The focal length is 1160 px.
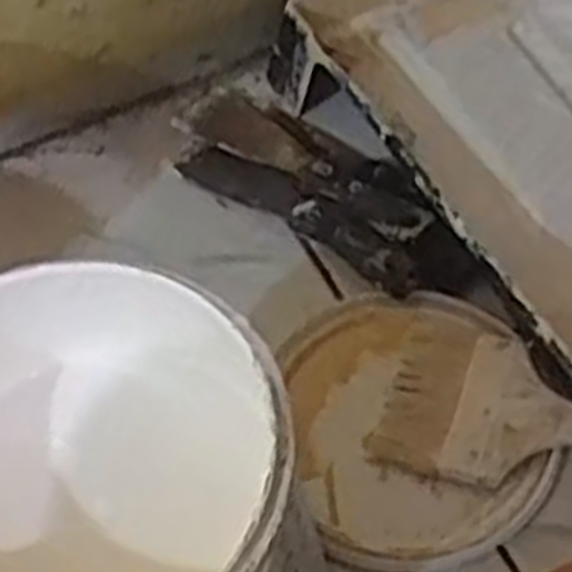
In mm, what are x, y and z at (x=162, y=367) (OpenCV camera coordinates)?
(-60, 40, 566)

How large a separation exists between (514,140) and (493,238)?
7.4cm

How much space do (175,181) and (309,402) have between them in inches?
8.04

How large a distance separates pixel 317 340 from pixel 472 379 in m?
0.104

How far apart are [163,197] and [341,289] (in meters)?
0.148

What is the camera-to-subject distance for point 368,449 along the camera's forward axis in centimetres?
66.8

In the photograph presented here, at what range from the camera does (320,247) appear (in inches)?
30.03

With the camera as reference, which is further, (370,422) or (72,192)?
(72,192)

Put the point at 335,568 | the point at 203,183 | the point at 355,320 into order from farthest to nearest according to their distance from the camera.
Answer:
the point at 203,183, the point at 355,320, the point at 335,568

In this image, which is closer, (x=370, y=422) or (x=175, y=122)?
(x=370, y=422)

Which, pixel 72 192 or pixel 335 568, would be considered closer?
pixel 335 568

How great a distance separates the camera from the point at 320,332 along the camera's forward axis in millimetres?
728

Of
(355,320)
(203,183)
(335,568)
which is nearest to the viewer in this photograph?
(335,568)

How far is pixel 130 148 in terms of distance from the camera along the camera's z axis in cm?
83.6

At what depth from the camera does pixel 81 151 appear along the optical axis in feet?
2.752

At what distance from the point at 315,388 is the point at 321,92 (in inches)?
8.93

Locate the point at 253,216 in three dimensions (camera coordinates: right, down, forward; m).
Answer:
(-0.021, -0.045, 0.783)

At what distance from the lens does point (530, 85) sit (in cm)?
80.0

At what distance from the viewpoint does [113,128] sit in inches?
33.35

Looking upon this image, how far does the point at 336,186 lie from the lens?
0.771 meters

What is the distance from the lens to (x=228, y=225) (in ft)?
2.586

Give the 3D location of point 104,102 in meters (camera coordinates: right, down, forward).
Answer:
(-0.127, -0.128, 0.850)

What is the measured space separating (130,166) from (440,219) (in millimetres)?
237
